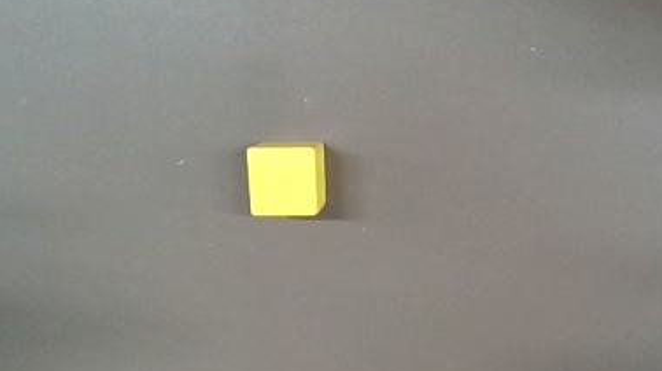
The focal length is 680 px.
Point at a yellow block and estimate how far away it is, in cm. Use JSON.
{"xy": [282, 170], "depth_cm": 48.8}
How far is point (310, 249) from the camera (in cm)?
55.3
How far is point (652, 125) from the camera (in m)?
0.510
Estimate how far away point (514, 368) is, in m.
0.574
